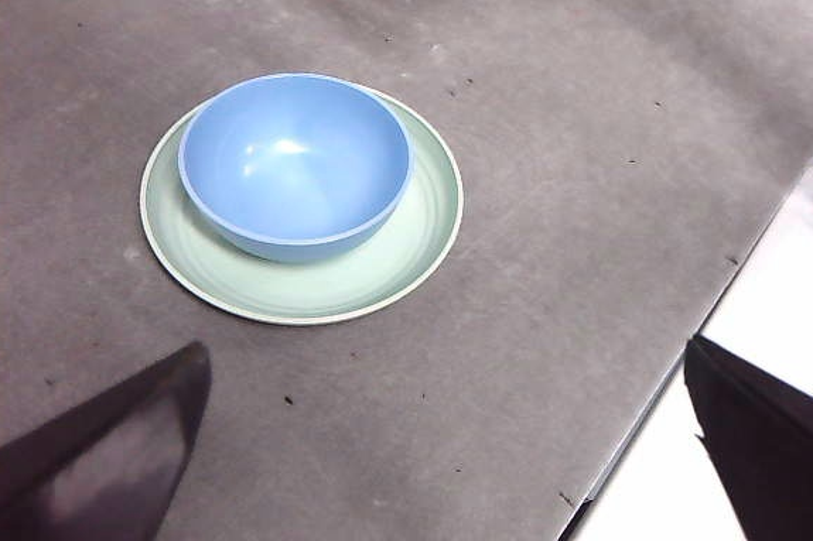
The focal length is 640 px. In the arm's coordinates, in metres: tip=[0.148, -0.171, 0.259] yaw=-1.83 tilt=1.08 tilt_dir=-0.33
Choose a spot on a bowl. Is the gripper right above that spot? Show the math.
Bowl: at (293, 165)
Going straight down, the gripper lands: below the picture
Offset right in the picture: about -0.083 m
Offset up in the picture: about 0.252 m
Picture right, in the arm's axes = (cos(yaw), sin(yaw)) = (cos(-1.83), sin(-1.83)) = (-0.256, -0.967)
Picture up, in the arm's axes = (-sin(yaw), cos(yaw)) = (0.967, -0.256)
Move = offset right * picture right + offset up * picture up = -0.083 * (-0.256, -0.967) + 0.252 * (0.967, -0.256) = (0.265, 0.016) m
Goal = tip + move = (0.148, -0.171) + (0.265, 0.016) = (0.413, -0.155) m
Length of the move = sqrt(0.265^2 + 0.016^2) = 0.265 m
Lined up (within 0.02 m)? 0.265 >= 0.02, so no
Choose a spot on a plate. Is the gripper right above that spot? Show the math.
Plate: at (420, 222)
Going straight down, the gripper lands: below the picture
Offset right in the picture: about 0.006 m
Offset up in the picture: about 0.216 m
Picture right, in the arm's axes = (cos(yaw), sin(yaw)) = (cos(-1.83), sin(-1.83)) = (-0.256, -0.967)
Picture up, in the arm's axes = (-sin(yaw), cos(yaw)) = (0.967, -0.256)
Move = offset right * picture right + offset up * picture up = 0.006 * (-0.256, -0.967) + 0.216 * (0.967, -0.256) = (0.207, -0.061) m
Goal = tip + move = (0.148, -0.171) + (0.207, -0.061) = (0.355, -0.232) m
Length of the move = sqrt(0.207^2 + (-0.061)^2) = 0.216 m
Lined up (within 0.02 m)? 0.216 >= 0.02, so no
